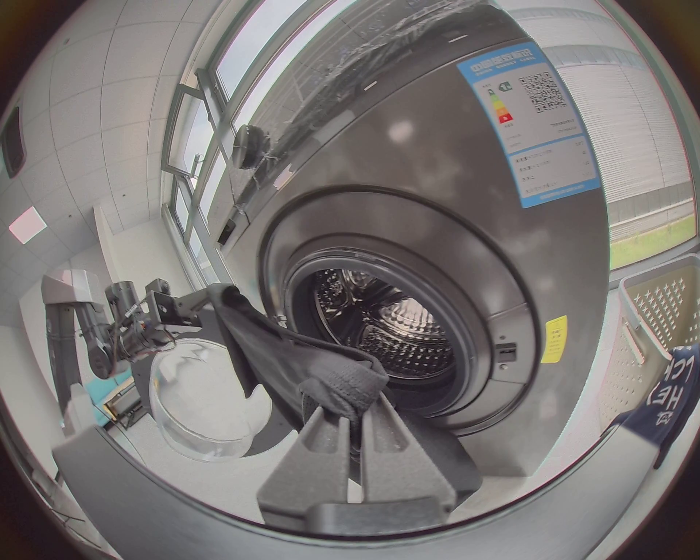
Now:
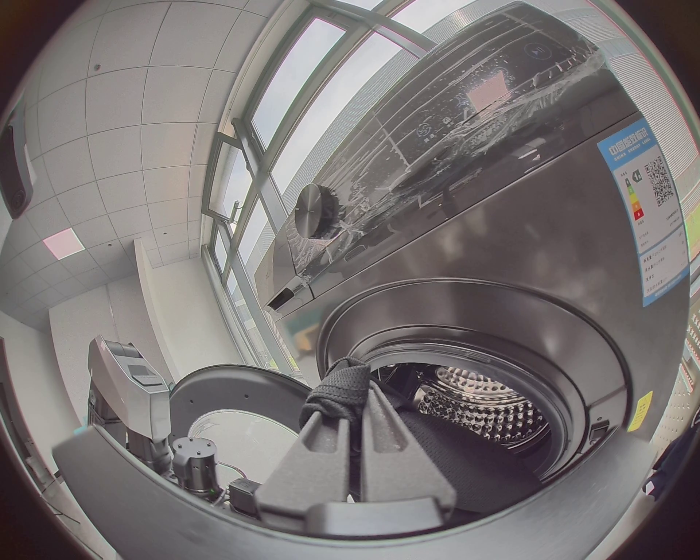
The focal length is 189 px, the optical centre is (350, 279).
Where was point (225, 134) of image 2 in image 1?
[188, 85]
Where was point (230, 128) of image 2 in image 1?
[193, 79]
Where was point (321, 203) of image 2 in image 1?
[248, 139]
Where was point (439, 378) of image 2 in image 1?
[382, 317]
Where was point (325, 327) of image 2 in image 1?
[260, 251]
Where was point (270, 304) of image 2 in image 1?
[219, 240]
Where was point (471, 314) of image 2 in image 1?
[357, 218]
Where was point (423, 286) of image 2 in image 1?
[319, 197]
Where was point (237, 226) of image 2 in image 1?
[198, 181]
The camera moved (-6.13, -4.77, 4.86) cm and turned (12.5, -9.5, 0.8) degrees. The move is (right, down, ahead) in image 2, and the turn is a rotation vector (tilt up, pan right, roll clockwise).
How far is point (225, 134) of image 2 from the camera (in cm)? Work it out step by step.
Match in image 1: (188, 85)
Lens distortion: too large to triangulate
Estimated depth ~ 153.5 cm
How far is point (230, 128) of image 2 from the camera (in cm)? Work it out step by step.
Match in image 1: (193, 79)
Lens distortion: too large to triangulate
Estimated depth ~ 153.9 cm
